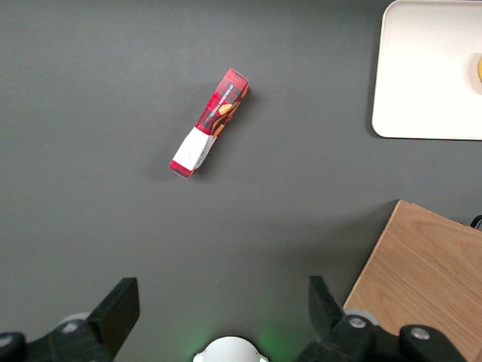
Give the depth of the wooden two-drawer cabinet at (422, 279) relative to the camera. 49 cm
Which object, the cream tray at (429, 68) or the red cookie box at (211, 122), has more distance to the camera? the cream tray
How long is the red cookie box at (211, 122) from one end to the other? 20 cm
